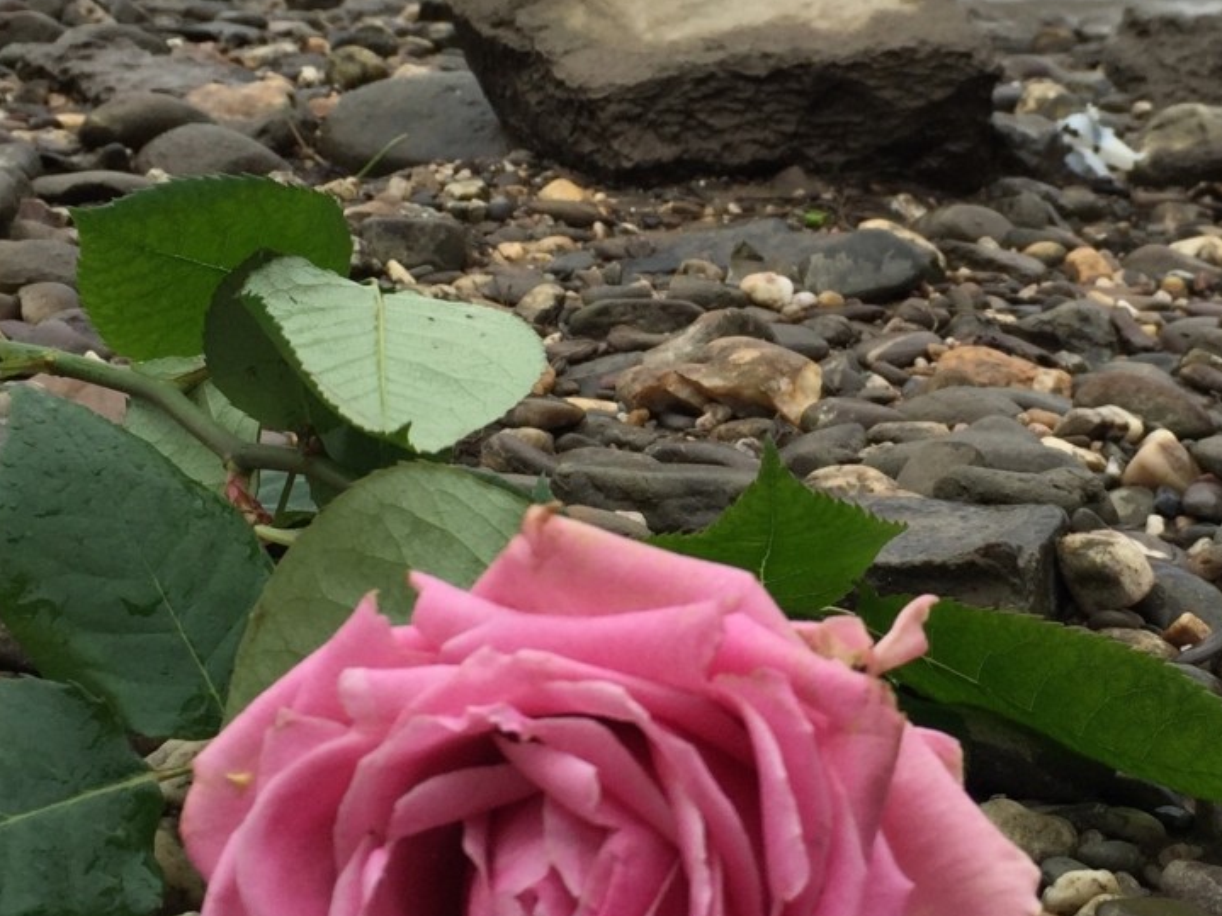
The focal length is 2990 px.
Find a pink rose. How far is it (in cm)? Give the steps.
Pixel: (602, 891)
Endpoints: (194, 859), (1034, 908)
Span in pixels = sqrt((1034 - 194)**2 + (908 - 859)**2) = 841 px
True span ~ 9.2 cm
Distance = focal length * true span / span in pixels = 2990 * 9.2 / 841 = 32.7 cm
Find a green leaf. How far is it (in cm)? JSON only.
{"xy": [1112, 706], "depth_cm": 44.1}
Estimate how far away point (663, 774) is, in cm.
32.4
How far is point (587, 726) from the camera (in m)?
0.323
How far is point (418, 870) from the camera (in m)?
0.334
